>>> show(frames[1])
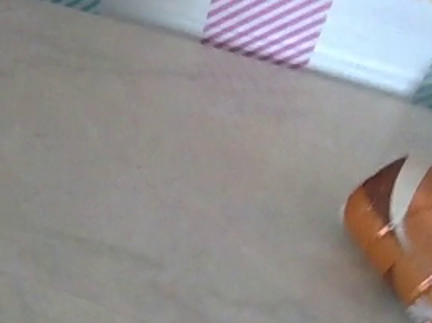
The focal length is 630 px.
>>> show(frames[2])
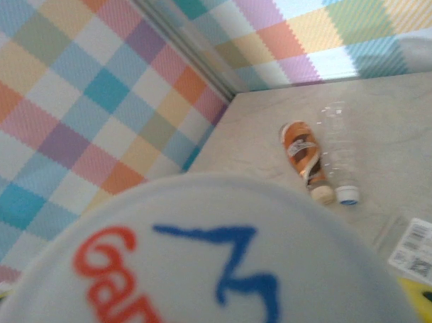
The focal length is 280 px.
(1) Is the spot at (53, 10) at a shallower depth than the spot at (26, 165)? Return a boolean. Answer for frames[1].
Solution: False
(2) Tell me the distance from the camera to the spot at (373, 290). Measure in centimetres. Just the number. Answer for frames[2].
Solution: 6.2
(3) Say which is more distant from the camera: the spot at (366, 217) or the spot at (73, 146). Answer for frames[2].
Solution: spot at (73, 146)
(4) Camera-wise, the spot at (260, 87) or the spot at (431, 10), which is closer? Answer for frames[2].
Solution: spot at (431, 10)
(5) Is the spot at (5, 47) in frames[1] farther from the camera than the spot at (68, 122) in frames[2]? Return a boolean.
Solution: False
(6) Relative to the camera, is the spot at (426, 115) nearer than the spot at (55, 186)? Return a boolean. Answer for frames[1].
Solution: False
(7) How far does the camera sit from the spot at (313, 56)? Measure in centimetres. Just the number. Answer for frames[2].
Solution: 58.6
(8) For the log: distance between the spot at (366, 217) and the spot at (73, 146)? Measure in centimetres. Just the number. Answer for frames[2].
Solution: 64.6
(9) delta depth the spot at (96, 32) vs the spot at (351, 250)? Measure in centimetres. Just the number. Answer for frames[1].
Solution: 10.5
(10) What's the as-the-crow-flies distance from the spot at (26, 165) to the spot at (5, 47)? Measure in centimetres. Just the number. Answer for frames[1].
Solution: 12.2
